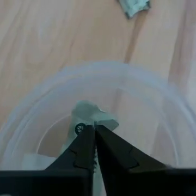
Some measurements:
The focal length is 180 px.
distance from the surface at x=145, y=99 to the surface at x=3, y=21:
12.7 centimeters.
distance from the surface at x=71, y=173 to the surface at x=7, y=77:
10.1 centimeters.
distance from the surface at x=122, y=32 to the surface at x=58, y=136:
10.5 centimeters.
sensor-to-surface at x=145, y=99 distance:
15.7 centimeters.
